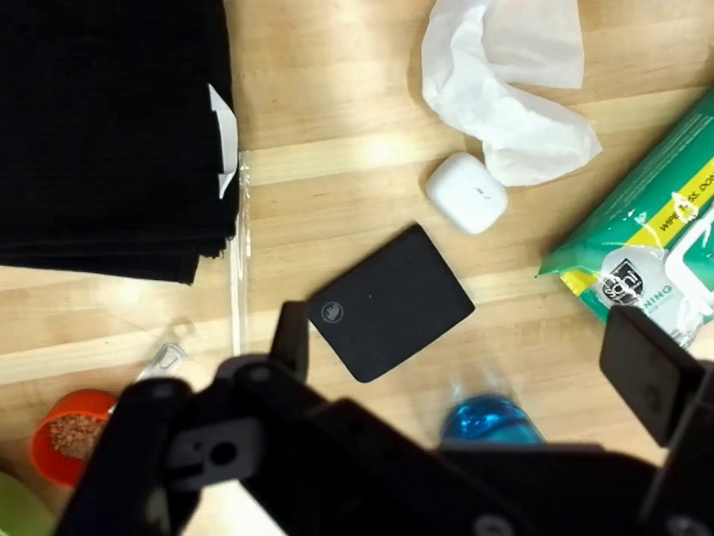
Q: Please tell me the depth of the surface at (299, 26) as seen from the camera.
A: 39.1 cm
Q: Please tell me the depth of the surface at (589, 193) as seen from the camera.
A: 45.8 cm
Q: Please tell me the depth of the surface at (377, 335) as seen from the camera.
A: 45.7 cm
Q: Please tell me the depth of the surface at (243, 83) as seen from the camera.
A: 39.9 cm
